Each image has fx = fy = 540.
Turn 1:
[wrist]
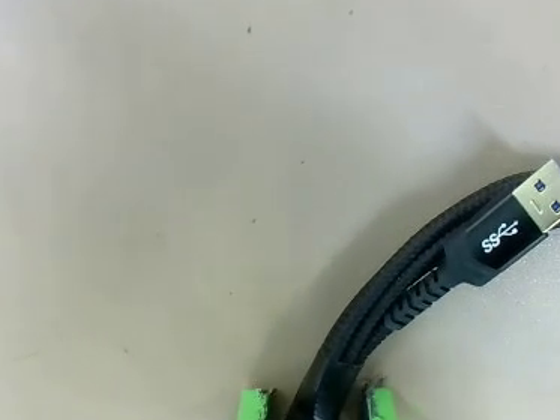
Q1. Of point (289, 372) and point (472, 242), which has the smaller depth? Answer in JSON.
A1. {"estimate": "point (472, 242)"}

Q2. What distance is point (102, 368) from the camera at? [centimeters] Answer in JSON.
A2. {"estimate_cm": 16.0}

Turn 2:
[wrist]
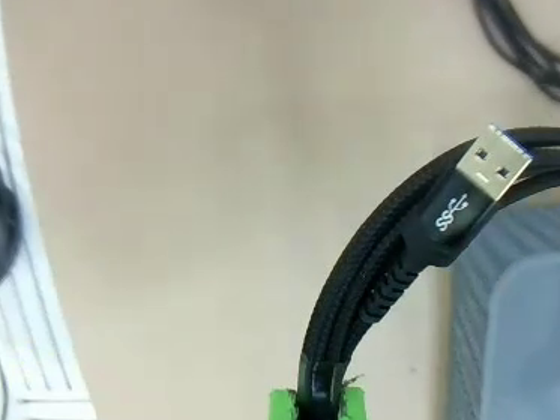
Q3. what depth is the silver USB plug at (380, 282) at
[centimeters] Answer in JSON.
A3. {"estimate_cm": 12.6}

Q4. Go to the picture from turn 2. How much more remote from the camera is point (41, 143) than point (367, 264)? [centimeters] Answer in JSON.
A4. {"estimate_cm": 23.6}

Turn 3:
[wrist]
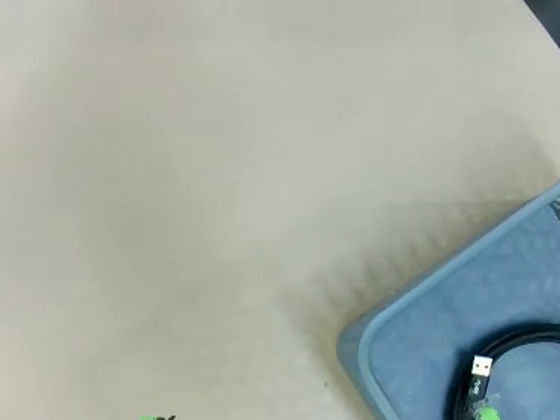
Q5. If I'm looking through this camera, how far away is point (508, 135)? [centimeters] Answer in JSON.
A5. {"estimate_cm": 39.5}

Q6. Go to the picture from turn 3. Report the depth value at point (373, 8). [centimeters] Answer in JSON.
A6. {"estimate_cm": 40.5}

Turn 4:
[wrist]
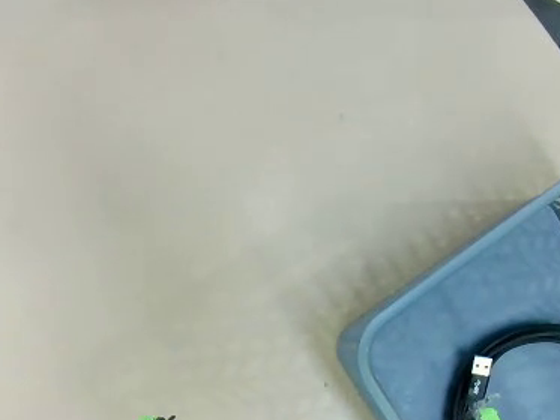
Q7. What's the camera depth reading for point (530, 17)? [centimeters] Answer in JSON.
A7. {"estimate_cm": 41.9}

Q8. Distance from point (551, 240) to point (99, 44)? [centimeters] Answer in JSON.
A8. {"estimate_cm": 37.1}

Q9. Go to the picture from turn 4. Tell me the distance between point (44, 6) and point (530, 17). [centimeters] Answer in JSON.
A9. {"estimate_cm": 40.1}

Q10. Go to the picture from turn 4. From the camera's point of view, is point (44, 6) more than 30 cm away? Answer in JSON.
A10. {"estimate": true}

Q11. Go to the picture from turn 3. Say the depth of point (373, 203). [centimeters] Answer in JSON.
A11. {"estimate_cm": 37.5}

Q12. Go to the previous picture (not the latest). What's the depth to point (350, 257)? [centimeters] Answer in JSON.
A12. {"estimate_cm": 36.6}

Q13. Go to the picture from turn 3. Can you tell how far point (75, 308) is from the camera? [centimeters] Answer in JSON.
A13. {"estimate_cm": 34.5}

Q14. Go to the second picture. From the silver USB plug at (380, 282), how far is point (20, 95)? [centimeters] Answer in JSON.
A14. {"estimate_cm": 32.4}

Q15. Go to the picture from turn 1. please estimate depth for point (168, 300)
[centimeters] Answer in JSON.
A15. {"estimate_cm": 15.3}

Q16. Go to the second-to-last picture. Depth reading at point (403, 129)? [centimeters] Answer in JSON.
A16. {"estimate_cm": 38.7}

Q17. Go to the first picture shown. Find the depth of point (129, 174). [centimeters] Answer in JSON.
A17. {"estimate_cm": 14.6}

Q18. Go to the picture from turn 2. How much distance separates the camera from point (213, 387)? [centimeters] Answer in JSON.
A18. {"estimate_cm": 40.0}

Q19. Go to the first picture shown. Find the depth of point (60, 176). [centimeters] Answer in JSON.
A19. {"estimate_cm": 14.8}

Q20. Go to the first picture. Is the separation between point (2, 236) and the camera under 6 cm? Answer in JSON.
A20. {"estimate": false}

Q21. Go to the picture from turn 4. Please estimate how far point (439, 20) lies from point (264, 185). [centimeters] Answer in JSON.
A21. {"estimate_cm": 19.7}

